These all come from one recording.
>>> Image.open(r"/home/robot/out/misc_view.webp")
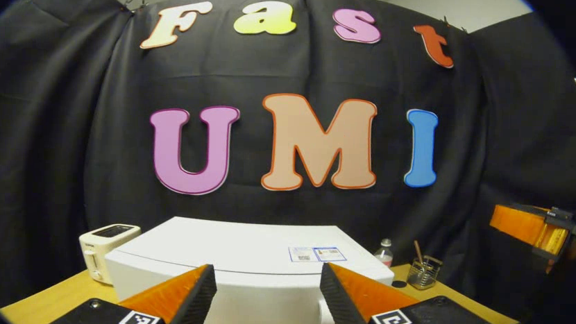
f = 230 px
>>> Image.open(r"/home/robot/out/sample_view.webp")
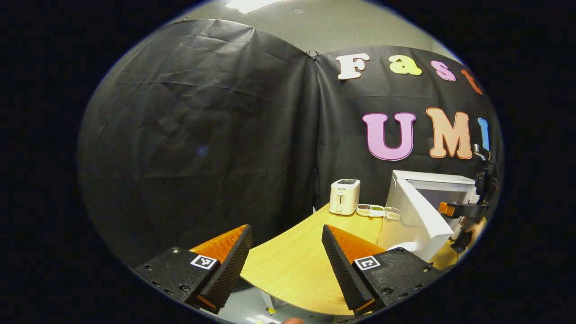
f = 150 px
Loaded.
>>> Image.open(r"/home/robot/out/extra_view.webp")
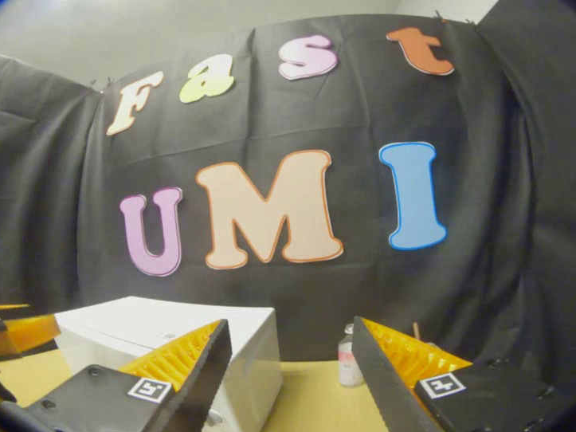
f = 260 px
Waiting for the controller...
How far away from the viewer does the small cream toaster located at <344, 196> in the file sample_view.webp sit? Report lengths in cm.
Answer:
52.7
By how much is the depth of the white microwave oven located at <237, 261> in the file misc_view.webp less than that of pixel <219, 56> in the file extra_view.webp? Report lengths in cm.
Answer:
48.4
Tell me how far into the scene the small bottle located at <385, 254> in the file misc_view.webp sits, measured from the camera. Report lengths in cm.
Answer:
54.7
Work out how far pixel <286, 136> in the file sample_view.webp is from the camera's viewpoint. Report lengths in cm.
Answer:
63.0
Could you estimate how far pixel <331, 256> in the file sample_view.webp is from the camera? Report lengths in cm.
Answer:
9.2
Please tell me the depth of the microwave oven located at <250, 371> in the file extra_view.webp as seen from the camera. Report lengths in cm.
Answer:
31.8
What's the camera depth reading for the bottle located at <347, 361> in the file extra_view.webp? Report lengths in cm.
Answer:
45.1
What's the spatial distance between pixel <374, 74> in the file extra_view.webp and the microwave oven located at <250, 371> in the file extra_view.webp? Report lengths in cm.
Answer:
86.6
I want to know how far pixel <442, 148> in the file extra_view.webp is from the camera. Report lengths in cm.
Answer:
57.2
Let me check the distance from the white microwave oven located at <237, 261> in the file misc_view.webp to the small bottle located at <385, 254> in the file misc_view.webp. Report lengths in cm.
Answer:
47.9
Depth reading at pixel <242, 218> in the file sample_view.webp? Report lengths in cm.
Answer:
47.5
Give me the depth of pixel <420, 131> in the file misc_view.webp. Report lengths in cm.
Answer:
63.1
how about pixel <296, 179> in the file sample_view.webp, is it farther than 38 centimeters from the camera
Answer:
yes
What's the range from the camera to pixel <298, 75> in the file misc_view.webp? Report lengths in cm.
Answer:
61.0
